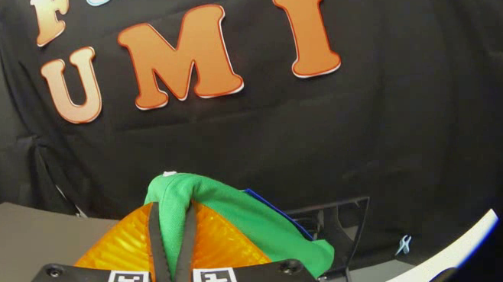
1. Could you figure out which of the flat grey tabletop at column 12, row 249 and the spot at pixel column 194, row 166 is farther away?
the spot at pixel column 194, row 166
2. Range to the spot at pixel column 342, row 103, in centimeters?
approximately 78.4 cm
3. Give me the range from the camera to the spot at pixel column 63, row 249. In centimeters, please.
approximately 28.6 cm
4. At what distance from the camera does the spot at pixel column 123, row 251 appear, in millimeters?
approximately 84 mm
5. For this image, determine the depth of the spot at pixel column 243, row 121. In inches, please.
approximately 32.6 in
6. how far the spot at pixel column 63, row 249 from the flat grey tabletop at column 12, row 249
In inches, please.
approximately 4.6 in
